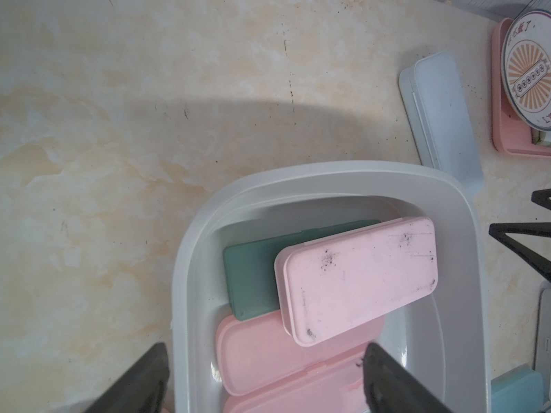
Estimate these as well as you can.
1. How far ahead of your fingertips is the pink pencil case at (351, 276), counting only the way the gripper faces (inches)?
4.7 inches
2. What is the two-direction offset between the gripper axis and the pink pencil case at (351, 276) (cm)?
Right: 9.1 centimetres; down: 6.4 centimetres
